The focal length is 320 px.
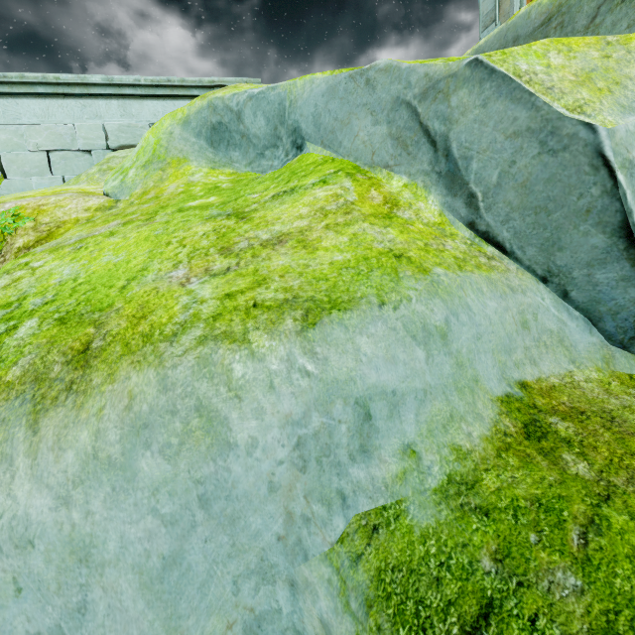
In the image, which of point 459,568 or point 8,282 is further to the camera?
point 8,282

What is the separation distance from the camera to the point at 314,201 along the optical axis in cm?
217

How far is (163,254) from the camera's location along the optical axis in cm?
190

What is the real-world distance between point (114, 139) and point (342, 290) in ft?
21.4

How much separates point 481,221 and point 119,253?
233 cm

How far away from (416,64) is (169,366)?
2.53 meters

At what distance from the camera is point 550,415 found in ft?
4.70

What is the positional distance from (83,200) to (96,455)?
11.6 ft

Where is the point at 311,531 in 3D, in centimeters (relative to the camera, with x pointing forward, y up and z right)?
(117, -79, -2)

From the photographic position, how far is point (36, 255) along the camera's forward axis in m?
2.42

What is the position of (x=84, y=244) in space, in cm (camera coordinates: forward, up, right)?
(239, 55, -175)

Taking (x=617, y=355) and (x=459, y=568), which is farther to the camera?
(x=617, y=355)

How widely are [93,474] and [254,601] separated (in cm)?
76

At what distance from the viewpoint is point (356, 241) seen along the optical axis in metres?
1.69

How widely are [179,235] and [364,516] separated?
194 cm

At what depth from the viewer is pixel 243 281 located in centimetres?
147

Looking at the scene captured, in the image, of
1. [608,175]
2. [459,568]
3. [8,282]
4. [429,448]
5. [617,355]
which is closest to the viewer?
[459,568]

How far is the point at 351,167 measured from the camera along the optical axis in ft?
8.73

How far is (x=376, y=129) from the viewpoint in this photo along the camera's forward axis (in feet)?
8.27

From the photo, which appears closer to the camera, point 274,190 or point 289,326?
point 289,326

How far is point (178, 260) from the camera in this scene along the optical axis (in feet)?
5.88

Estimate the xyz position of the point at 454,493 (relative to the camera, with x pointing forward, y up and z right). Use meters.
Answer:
(1.17, -0.65, 0.51)

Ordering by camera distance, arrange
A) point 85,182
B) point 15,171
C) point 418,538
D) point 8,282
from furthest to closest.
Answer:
point 15,171, point 85,182, point 8,282, point 418,538
